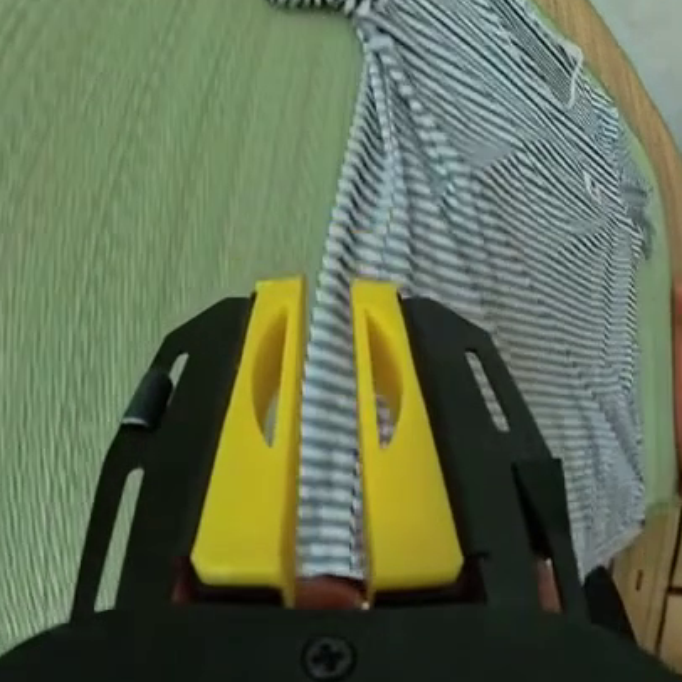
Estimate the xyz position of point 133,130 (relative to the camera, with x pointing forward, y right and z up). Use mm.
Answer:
(232, -116, 116)

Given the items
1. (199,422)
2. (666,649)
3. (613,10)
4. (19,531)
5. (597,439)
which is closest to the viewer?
(199,422)

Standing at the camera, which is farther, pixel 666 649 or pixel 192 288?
pixel 666 649

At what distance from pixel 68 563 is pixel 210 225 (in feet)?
0.662

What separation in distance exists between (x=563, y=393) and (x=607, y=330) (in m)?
0.176

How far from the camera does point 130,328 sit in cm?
23.2

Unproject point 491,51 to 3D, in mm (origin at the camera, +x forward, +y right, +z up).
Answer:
(473, 179, 335)

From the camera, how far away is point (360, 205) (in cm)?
33.2

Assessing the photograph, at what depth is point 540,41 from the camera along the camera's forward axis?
56.9 cm

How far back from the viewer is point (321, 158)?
31.8 cm

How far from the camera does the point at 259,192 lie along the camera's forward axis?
0.285 meters

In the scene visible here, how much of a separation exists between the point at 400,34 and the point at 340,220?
0.207 meters

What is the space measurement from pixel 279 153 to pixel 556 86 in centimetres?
52.4

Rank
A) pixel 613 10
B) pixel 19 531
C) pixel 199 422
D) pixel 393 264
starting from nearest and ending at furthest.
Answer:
pixel 199 422, pixel 19 531, pixel 393 264, pixel 613 10

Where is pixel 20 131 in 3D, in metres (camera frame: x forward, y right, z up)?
(0.192, -0.163, 0.104)

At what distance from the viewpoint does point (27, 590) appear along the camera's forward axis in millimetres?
189

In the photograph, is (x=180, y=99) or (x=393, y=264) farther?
(x=393, y=264)

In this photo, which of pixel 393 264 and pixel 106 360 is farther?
pixel 393 264

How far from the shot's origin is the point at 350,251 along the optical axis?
324mm

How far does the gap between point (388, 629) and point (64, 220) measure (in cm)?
23.4

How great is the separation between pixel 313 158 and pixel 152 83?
121 mm

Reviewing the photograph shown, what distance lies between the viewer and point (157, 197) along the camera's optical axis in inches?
9.52

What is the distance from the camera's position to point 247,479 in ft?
0.248
